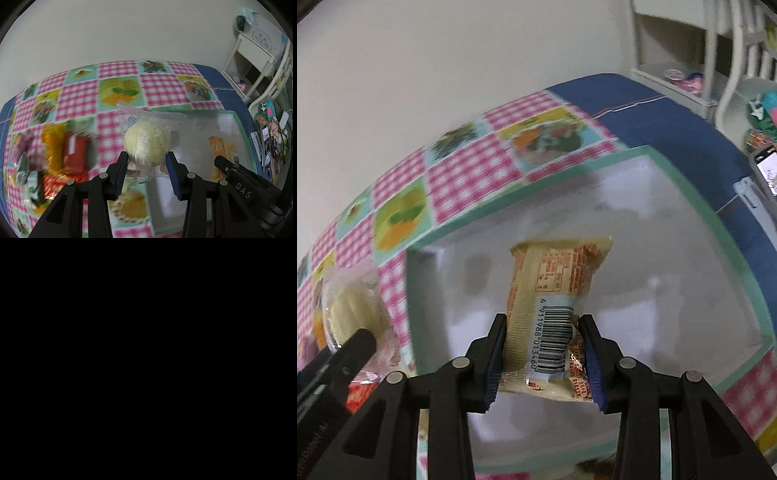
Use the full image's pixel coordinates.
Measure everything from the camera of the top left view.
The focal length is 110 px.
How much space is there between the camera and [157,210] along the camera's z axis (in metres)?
0.156

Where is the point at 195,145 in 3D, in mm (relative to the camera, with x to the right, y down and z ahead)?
(107, 43, 225)

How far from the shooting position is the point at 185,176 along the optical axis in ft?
0.246

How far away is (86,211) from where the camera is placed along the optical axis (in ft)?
0.456

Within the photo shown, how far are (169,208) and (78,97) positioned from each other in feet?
1.084

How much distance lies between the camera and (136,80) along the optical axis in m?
0.300

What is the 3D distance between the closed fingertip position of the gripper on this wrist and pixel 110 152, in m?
0.101

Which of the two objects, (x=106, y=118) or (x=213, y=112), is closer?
(x=106, y=118)

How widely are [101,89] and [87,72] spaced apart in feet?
0.336

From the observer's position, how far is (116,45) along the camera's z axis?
292 millimetres

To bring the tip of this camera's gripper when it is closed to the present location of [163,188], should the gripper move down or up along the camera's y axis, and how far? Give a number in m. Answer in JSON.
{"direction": "down", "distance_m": 0.077}

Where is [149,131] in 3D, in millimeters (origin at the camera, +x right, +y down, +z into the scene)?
(4, 6, 118)

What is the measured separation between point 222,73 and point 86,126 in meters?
0.677

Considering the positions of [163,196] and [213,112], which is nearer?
[163,196]

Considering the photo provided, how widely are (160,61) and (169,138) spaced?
1.176 feet

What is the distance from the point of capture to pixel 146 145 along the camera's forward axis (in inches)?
4.49

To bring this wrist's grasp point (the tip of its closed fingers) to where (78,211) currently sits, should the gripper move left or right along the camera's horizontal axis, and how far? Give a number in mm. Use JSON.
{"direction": "left", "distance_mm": 43}

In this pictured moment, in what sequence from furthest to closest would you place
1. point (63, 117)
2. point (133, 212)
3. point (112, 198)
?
point (63, 117)
point (133, 212)
point (112, 198)

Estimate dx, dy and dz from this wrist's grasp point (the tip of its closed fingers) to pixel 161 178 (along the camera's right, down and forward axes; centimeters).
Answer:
(2.8, 5.9, 5.6)

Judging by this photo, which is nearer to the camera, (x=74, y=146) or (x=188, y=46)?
(x=74, y=146)

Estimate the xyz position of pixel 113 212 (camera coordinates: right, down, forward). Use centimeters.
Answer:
(-5.6, 15.2, 14.7)

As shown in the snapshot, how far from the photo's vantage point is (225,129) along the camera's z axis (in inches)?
10.03

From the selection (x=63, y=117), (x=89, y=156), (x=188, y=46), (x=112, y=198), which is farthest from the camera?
(x=188, y=46)

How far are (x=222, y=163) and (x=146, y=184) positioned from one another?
0.131 m

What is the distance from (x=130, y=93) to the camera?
275 mm

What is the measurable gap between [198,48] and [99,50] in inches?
15.25

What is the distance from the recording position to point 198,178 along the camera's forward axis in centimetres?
7.1
